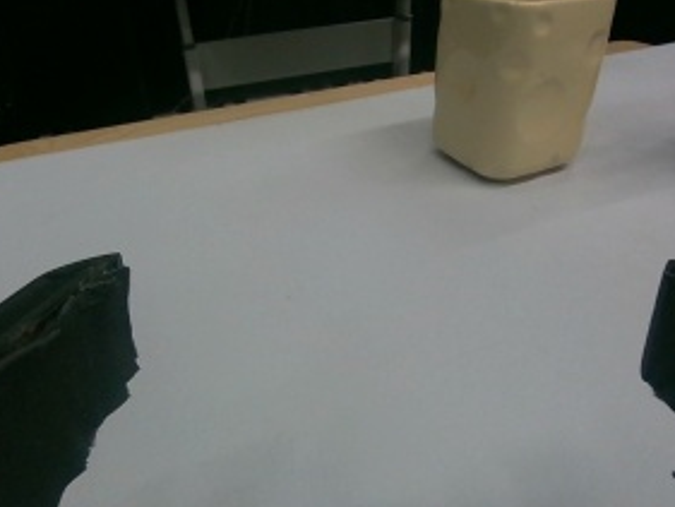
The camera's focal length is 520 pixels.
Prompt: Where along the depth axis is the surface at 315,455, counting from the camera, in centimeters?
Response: About 18.5cm.

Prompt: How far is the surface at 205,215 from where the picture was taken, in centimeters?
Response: About 32.5cm.

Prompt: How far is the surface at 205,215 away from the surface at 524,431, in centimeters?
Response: About 22.1cm.

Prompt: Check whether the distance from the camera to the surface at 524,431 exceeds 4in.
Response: Yes.

